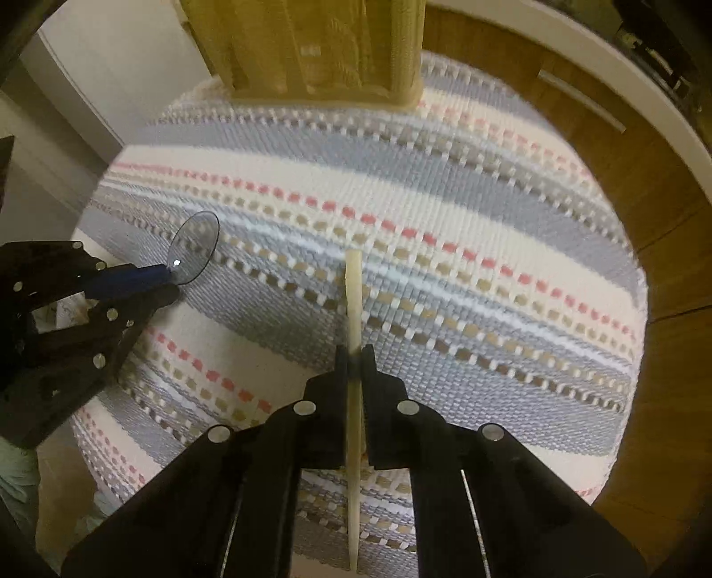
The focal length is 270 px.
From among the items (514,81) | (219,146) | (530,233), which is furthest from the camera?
(514,81)

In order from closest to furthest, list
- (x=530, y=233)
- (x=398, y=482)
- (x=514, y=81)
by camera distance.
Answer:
(x=398, y=482)
(x=530, y=233)
(x=514, y=81)

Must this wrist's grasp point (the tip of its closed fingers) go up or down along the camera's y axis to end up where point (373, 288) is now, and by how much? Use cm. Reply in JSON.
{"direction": "up", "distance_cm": 3.7}

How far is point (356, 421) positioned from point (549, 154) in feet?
0.810

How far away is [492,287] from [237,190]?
0.185 m

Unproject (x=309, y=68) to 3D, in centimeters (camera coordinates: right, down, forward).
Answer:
(-3.5, -16.9, 15.7)

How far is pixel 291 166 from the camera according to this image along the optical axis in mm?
180

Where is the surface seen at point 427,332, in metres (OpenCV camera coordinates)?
(0.039, 0.023, 0.144)

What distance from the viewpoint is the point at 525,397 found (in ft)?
0.422

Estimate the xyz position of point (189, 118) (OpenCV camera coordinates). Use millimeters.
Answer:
(-185, -192, 219)

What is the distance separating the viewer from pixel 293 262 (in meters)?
0.161

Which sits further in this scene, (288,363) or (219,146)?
(219,146)

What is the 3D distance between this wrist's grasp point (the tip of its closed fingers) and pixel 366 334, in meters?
0.022

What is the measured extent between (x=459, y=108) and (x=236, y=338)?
247 mm

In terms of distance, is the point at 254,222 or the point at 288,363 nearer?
the point at 288,363

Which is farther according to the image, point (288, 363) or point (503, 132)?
point (503, 132)

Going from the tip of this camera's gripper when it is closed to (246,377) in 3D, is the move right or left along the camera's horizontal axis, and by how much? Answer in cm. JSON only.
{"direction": "left", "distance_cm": 6.5}

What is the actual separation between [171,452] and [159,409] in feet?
0.106

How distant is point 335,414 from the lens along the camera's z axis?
0.079 meters

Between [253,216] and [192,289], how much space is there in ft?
0.216

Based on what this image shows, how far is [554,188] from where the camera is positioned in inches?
6.25

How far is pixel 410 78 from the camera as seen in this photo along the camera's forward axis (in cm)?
15.6

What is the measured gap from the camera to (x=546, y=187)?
160 millimetres

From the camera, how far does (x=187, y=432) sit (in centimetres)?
13.8

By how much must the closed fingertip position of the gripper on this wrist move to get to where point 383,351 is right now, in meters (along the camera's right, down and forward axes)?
(0.014, -0.003, 0.014)

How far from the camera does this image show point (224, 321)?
0.509 ft

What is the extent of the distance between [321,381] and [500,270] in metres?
0.122
